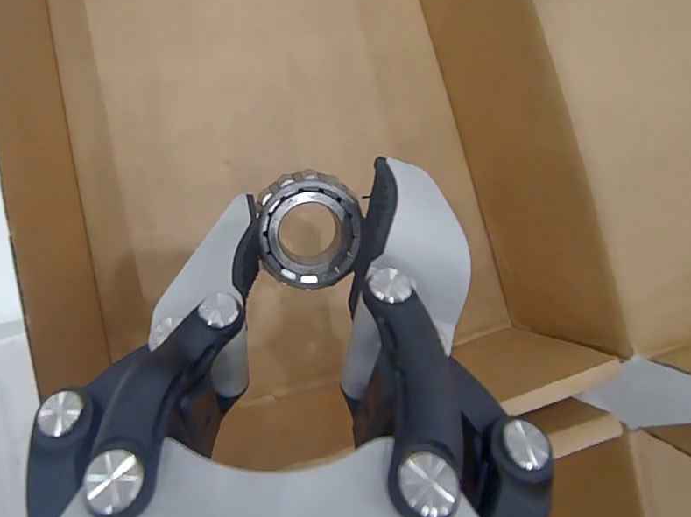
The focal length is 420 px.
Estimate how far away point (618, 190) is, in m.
0.15
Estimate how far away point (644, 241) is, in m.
0.15
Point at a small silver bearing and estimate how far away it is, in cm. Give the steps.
Location: (309, 271)
Endpoints: (310, 171), (310, 288)
Size in pixels = 288 − 171 = 117 px
Real size ≈ 3.4 cm
Distance = focal length × real size / size in pixels = 420 × 3.4 / 117 = 12.2 cm
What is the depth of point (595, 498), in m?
0.16
